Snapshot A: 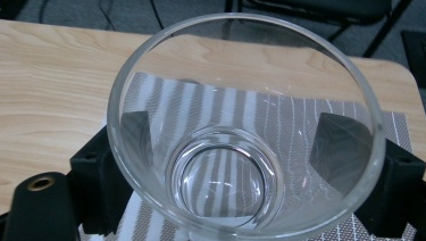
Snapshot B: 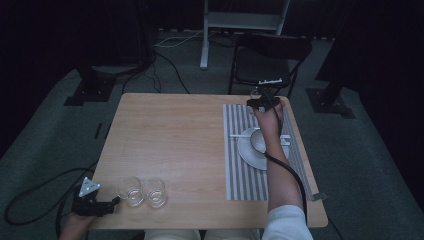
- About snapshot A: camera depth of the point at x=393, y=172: 68 mm
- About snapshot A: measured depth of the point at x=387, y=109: 259 mm
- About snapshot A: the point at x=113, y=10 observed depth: 1184 mm
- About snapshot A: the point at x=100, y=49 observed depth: 286 mm
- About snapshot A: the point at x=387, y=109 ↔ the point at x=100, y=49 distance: 324 mm
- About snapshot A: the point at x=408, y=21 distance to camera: 1217 mm
